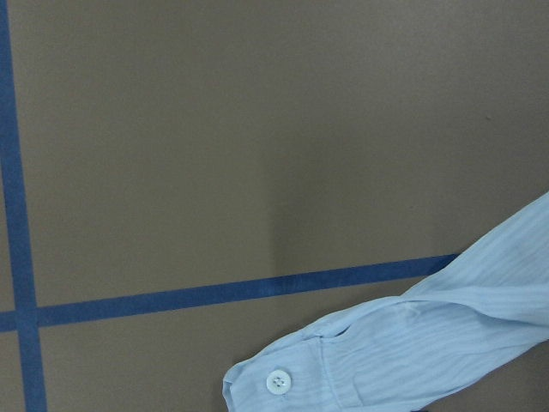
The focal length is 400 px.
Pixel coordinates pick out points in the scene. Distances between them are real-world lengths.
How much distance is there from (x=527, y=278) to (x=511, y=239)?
2.5cm

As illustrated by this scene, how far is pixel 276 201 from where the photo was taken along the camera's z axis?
0.213 meters

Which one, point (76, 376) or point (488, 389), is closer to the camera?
point (76, 376)

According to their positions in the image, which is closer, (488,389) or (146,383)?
(146,383)

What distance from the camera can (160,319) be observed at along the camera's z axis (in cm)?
20.4

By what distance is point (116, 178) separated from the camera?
0.668 ft

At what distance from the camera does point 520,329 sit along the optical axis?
0.723 feet

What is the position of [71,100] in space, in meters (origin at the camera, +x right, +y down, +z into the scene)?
(-0.103, -0.055, 0.203)

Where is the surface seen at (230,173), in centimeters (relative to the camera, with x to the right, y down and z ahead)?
(-2.4, -1.8, 21.1)

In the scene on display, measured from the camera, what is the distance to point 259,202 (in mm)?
212

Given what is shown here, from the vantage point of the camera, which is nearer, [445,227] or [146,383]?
[146,383]

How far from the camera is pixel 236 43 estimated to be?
21.4cm

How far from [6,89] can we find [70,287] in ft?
0.342

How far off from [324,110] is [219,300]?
0.117 metres

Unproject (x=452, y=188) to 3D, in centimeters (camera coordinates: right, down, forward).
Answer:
(10.0, -1.1, 22.5)

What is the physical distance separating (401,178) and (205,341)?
0.137 metres

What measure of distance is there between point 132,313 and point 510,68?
0.251m

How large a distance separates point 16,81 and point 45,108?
0.065 feet

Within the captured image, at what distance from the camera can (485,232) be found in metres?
0.226

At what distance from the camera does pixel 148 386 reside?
0.202 m

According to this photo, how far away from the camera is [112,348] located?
20.0 cm
